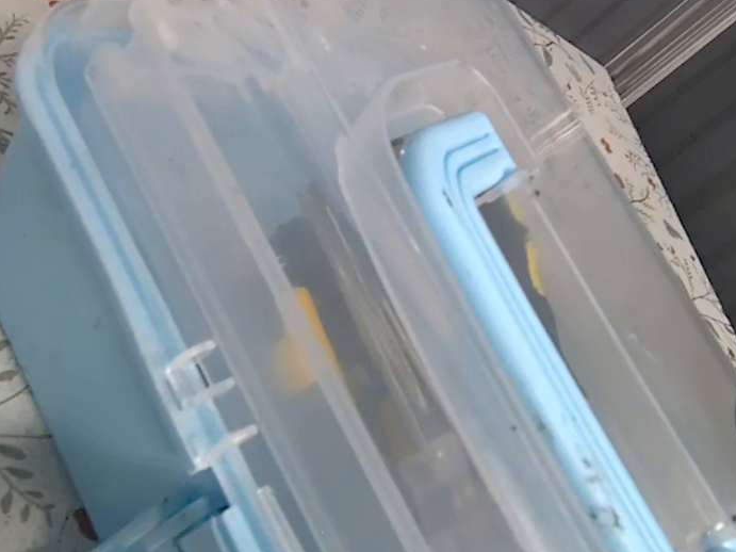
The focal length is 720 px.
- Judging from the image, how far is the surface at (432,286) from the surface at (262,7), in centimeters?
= 7
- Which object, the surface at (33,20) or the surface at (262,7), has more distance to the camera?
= surface at (33,20)
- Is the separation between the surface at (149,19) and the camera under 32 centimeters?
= yes
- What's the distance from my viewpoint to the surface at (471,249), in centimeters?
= 14
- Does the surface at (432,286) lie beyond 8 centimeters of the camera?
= yes
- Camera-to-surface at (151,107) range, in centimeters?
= 16
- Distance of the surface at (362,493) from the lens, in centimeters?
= 14
